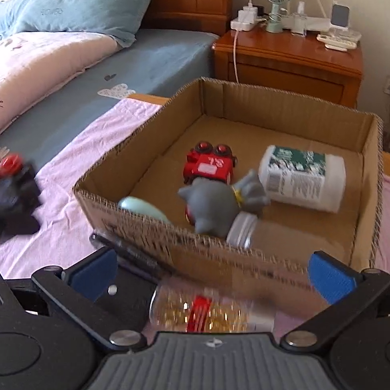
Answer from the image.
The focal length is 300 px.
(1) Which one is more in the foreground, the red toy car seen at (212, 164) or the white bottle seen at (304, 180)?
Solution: the white bottle
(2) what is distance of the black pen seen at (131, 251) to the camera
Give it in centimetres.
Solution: around 25.2cm
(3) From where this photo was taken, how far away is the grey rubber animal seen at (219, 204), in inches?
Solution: around 10.2in
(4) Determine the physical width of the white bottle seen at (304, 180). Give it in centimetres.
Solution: around 8.3cm
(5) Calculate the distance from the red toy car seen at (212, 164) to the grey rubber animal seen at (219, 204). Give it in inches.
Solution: around 2.5in
